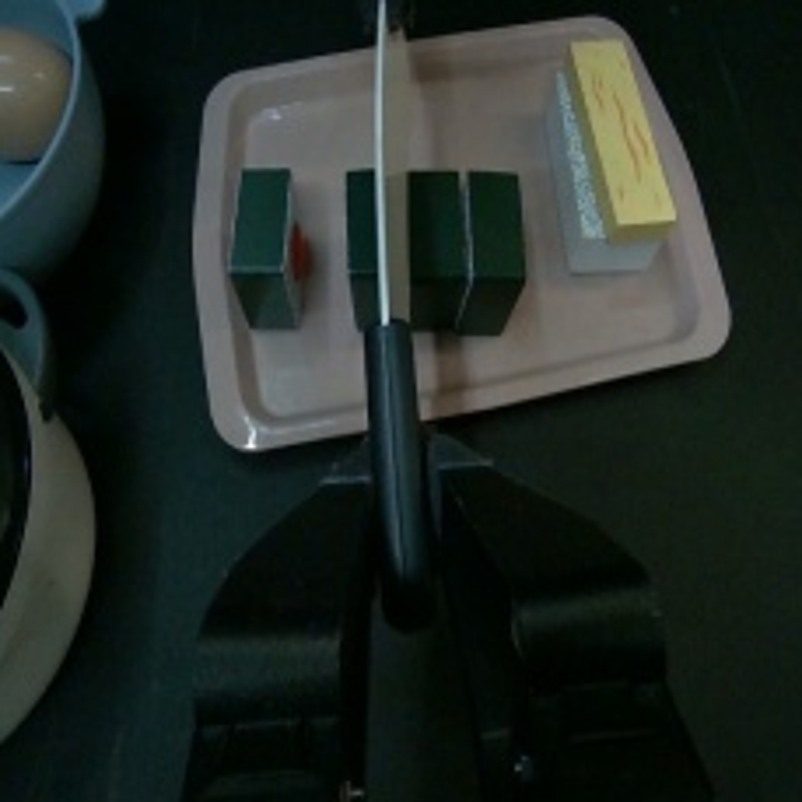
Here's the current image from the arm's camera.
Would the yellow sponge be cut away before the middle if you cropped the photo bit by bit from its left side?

no

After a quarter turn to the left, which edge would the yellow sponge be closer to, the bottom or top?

top

